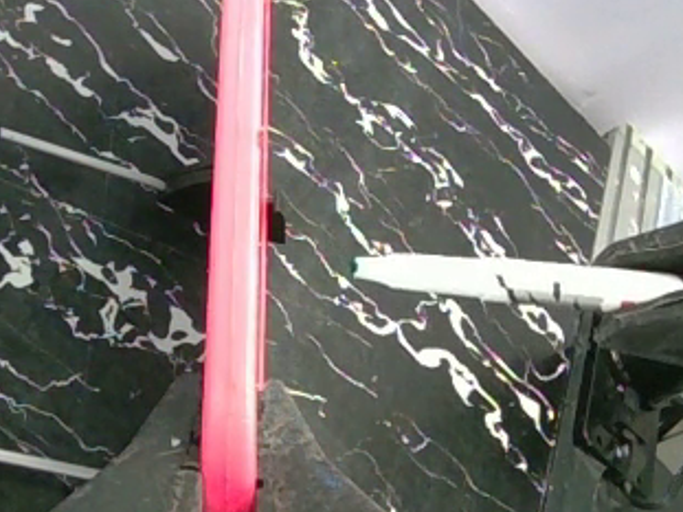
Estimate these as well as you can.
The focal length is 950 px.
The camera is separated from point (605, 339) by 224 millimetres.
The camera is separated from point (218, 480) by 105 millimetres.
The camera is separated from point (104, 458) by 389 millimetres.
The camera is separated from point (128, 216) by 457 millimetres.
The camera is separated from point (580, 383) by 645 millimetres.
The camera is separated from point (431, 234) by 620 millimetres.
